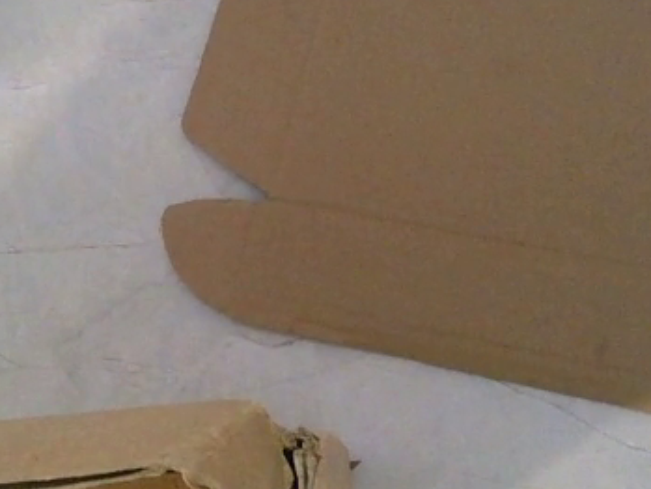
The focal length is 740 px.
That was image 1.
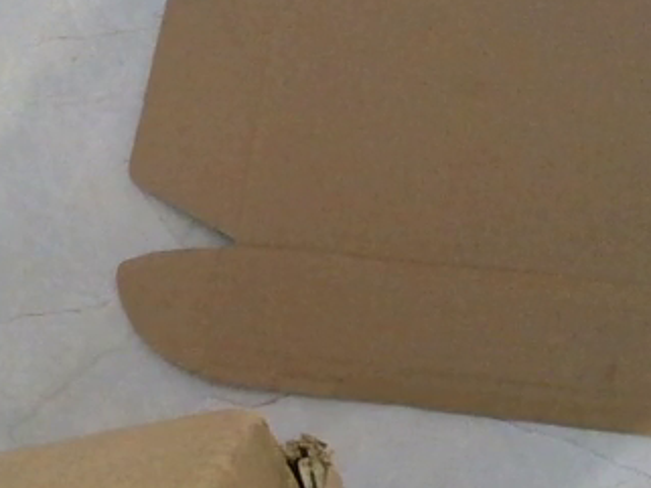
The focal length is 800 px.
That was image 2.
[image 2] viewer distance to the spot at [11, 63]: 33.2 centimetres.
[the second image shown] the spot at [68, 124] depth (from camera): 32.0 centimetres.
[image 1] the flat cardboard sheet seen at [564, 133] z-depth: 29.6 centimetres.
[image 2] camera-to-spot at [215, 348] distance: 27.8 centimetres.
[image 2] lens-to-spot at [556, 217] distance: 28.8 centimetres.
